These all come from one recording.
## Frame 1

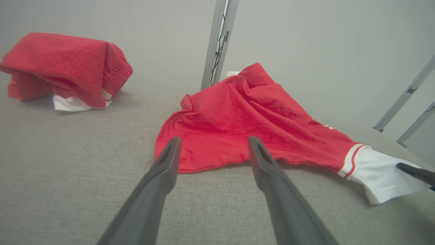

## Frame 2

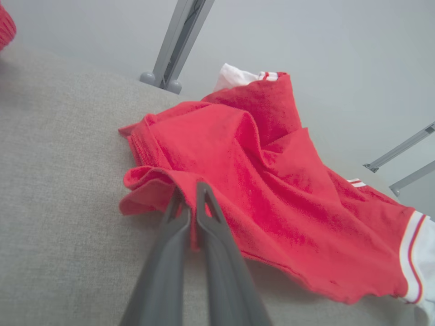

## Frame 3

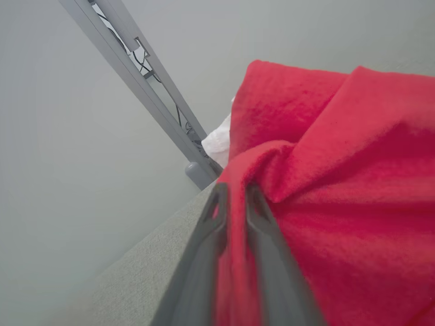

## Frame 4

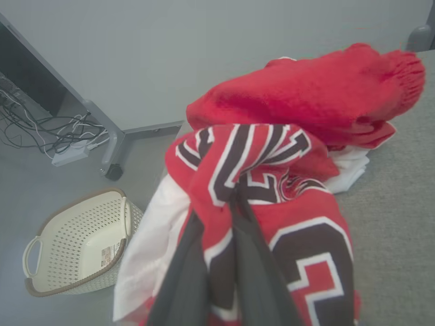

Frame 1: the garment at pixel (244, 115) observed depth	28.1 cm.
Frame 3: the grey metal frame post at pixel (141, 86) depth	40.0 cm.
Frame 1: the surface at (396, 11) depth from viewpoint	58.9 cm.
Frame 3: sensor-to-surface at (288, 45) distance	47.3 cm.
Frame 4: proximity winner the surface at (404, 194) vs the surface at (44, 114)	The surface at (404, 194).
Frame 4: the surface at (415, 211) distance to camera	16.1 cm.
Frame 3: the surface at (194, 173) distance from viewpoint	52.7 cm.
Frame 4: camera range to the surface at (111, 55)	60.7 cm.
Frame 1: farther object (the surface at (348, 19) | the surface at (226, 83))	The surface at (348, 19).
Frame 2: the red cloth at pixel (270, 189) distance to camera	21.5 cm.
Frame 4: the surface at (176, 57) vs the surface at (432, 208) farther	The surface at (176, 57).
